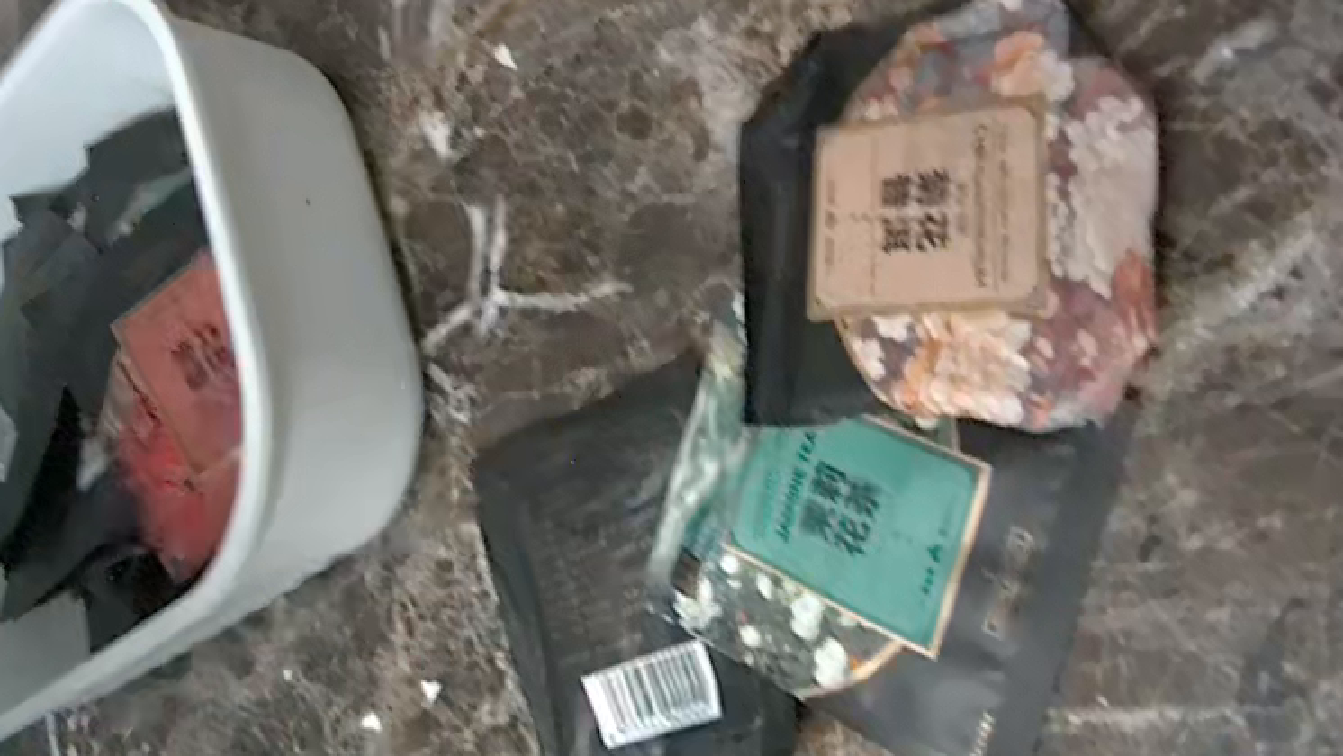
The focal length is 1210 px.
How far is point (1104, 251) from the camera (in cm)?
21.2
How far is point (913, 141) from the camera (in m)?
0.239
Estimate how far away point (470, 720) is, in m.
0.326
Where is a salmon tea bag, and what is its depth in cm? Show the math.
Location: (982, 180)
Endpoints: (814, 206), (1154, 206)
Apparent span = 1154 - 814 = 340 px
True span ≈ 6.5 cm
Depth = focal length · true span / apparent span = 1210 · 6.5 / 340 = 23.1 cm
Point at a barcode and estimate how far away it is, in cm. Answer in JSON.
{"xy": [657, 690], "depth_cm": 28.4}
